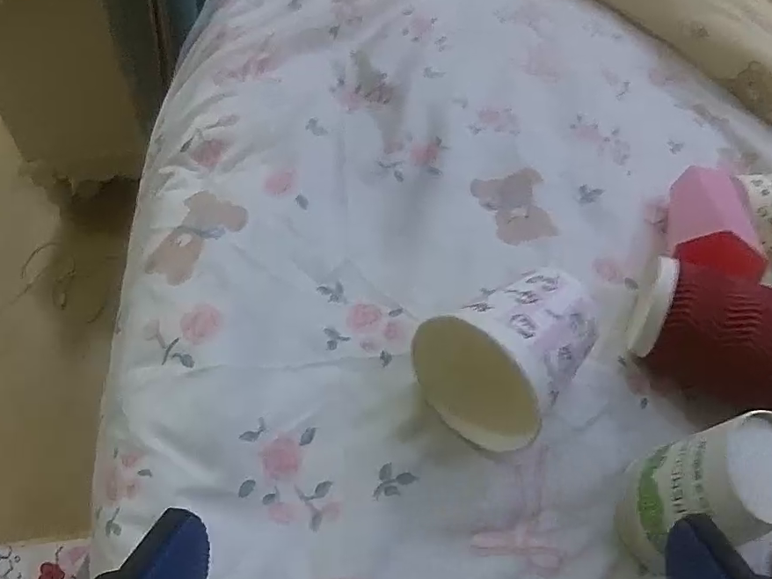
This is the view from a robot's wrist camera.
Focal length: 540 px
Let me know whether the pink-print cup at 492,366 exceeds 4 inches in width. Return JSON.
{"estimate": false}
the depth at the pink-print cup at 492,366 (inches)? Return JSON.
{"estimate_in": 8.6}
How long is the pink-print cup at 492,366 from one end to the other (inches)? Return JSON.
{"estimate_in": 3.5}
